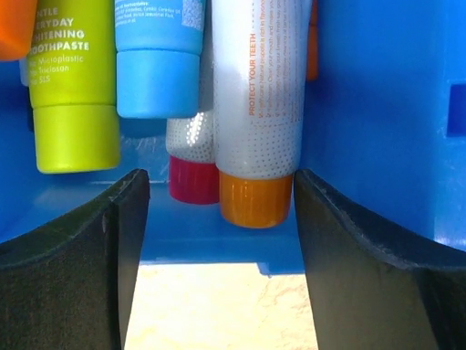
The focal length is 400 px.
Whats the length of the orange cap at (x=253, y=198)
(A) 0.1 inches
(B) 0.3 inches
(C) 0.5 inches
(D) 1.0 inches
(D)
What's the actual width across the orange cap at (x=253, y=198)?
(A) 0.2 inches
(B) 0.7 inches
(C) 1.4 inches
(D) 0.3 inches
(B)
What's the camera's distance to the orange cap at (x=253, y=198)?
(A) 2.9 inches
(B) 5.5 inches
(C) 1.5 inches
(B)
